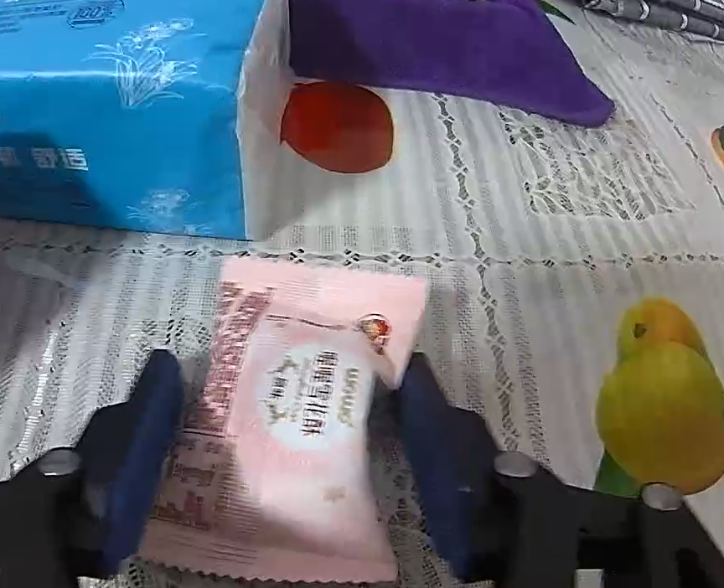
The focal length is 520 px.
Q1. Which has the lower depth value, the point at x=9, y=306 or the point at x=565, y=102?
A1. the point at x=9, y=306

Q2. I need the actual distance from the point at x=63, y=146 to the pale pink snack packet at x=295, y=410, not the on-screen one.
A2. 9 cm

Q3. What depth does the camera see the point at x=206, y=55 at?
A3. 11 cm

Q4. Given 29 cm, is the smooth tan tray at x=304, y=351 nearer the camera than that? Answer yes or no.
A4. can't see any smooth tan tray

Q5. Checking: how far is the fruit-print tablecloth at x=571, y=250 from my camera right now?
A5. 16 cm

